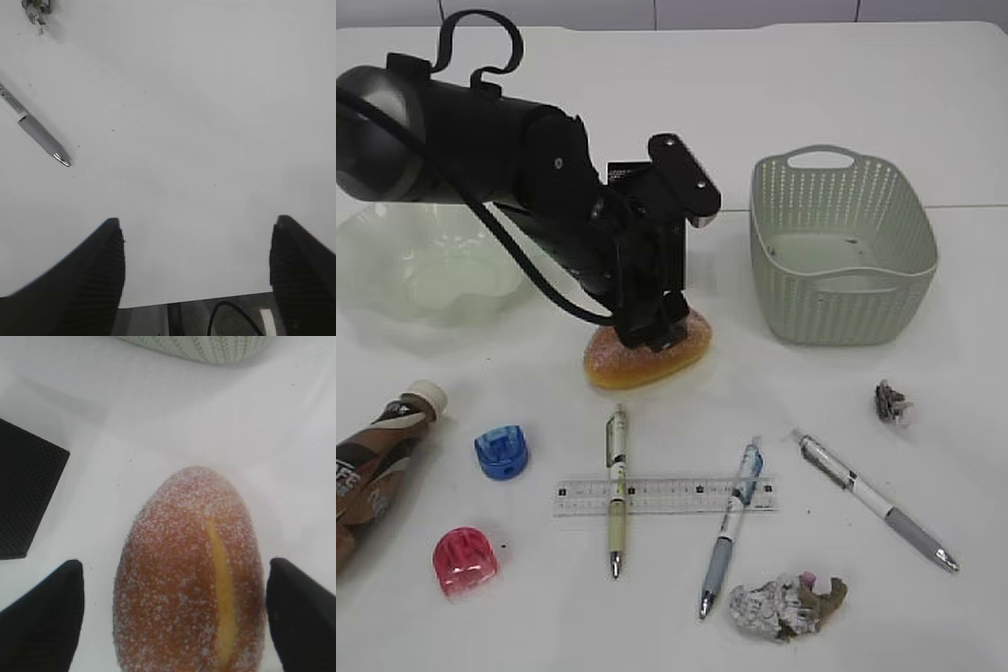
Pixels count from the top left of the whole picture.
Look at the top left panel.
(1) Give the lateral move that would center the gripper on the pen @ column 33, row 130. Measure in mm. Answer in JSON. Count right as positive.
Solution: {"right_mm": -137}
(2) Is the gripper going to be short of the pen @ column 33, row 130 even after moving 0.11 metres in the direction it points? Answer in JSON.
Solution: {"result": true}
